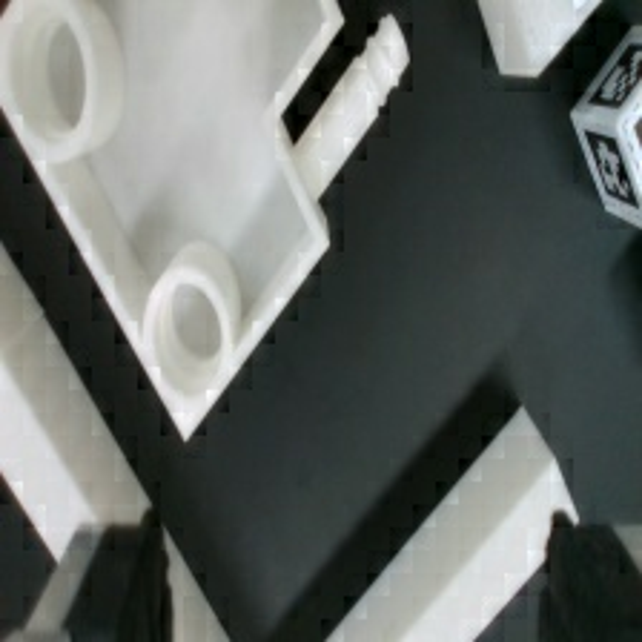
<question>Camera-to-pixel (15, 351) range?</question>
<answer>About 17.4 cm</answer>
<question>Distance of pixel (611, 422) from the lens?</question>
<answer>About 21.0 cm</answer>
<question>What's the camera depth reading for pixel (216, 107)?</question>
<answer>About 17.9 cm</answer>
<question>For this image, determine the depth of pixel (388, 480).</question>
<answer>About 21.0 cm</answer>
